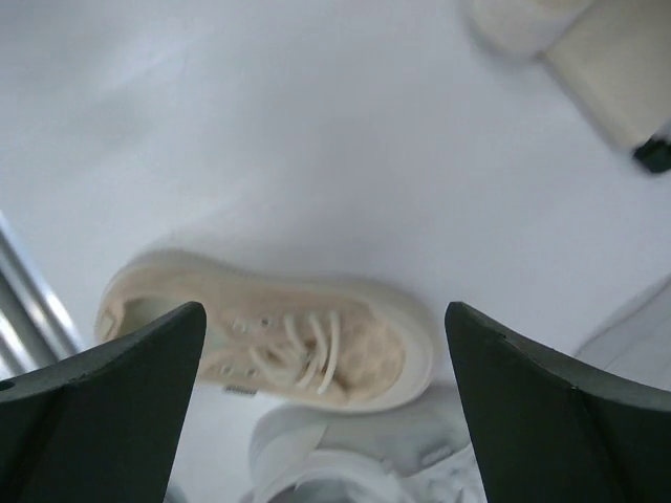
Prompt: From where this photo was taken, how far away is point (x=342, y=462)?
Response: Depth: 0.274m.

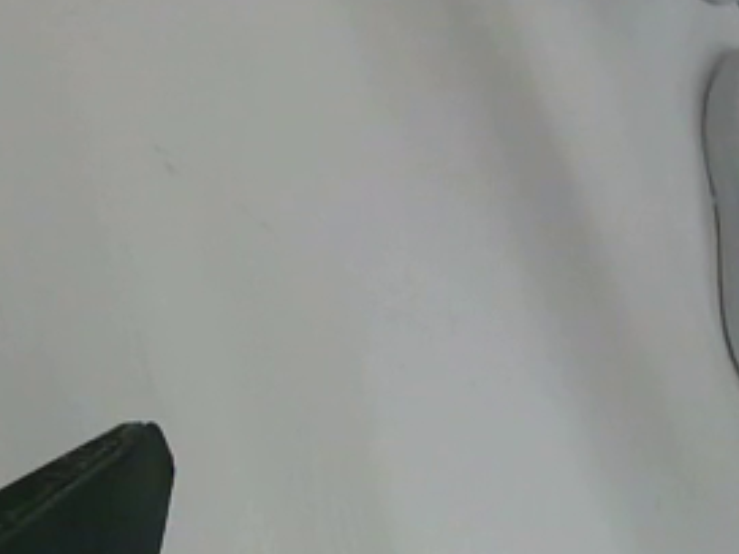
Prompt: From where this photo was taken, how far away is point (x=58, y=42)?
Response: Depth: 0.345m.

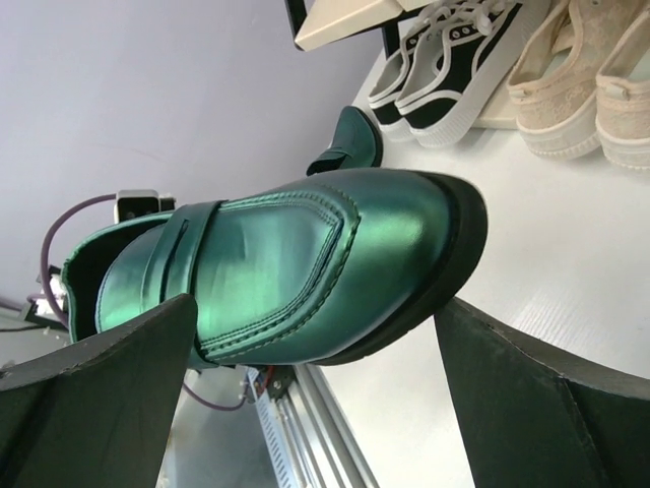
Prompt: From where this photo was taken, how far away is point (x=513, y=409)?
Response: Depth: 0.089m.

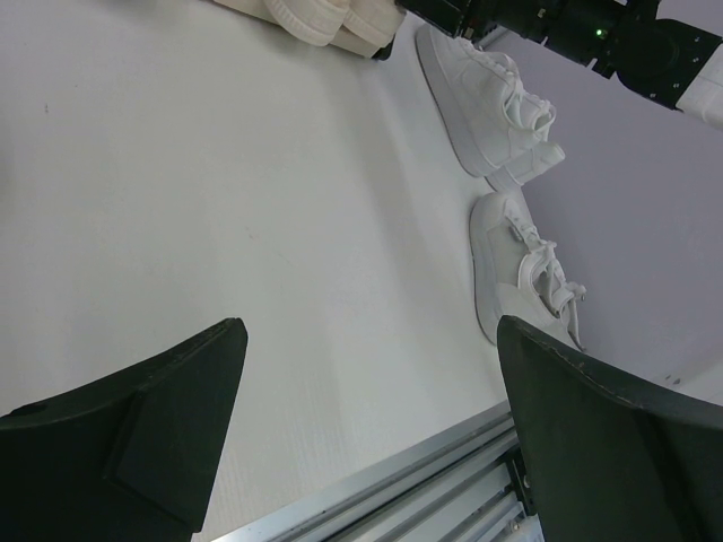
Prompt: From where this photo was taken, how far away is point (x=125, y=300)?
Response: Depth: 0.265m.

